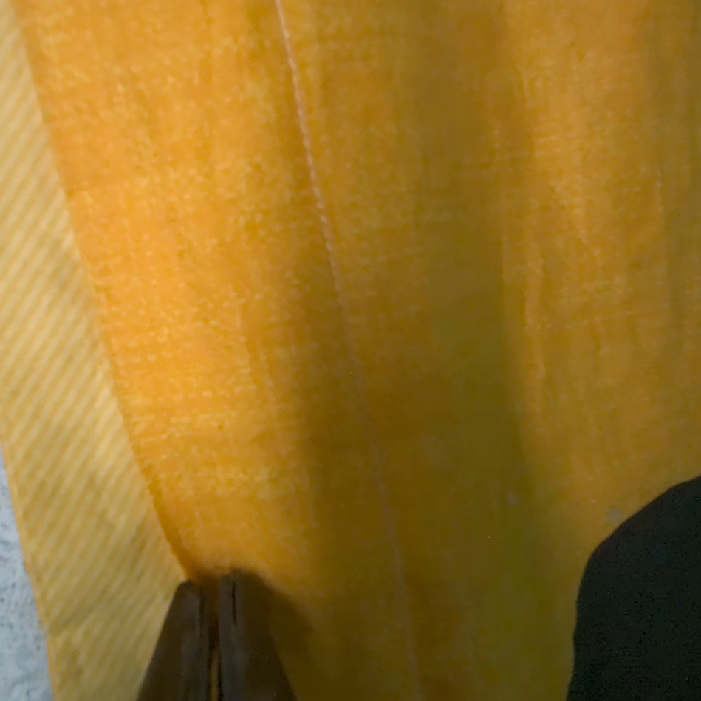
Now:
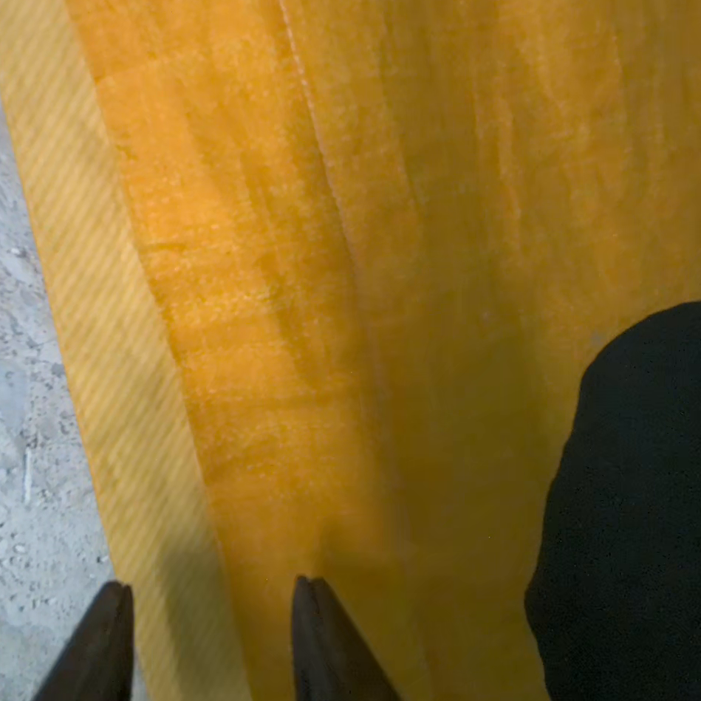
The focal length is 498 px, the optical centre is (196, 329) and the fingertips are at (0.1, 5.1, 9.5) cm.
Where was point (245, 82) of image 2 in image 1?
[253, 212]
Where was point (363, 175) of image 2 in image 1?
[390, 339]
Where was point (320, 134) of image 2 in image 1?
[340, 284]
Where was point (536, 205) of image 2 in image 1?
[562, 362]
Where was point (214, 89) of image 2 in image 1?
[214, 218]
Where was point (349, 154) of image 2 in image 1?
[374, 312]
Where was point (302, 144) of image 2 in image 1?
[318, 296]
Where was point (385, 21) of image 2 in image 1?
[421, 157]
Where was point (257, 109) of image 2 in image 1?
[266, 248]
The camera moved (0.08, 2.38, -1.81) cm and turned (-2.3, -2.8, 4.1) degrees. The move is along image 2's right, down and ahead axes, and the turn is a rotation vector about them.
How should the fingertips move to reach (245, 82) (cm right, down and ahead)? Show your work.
In image 1: (253, 212)
Lens distortion: small, but non-square pixels can throw off triangulation
Estimated depth ~ 10.0 cm
Right of the camera ~ 1.0 cm
Down from the camera ~ -4.6 cm
From the fingertips = (right, down, depth) - fingertips = (1.0, -4.6, 10.0) - (0.1, 5.1, 9.5) = (0.9, -9.7, 0.5) cm
Between the fingers? no
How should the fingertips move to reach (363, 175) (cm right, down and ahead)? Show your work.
In image 1: (390, 339)
Lens distortion: small, but non-square pixels can throw off triangulation
Estimated depth ~ 10.5 cm
Right of the camera ~ 3.5 cm
Down from the camera ~ -3.0 cm
From the fingertips = (right, down, depth) - fingertips = (3.5, -3.0, 10.5) - (0.1, 5.1, 9.5) = (3.4, -8.1, 1.0) cm
Between the fingers? no
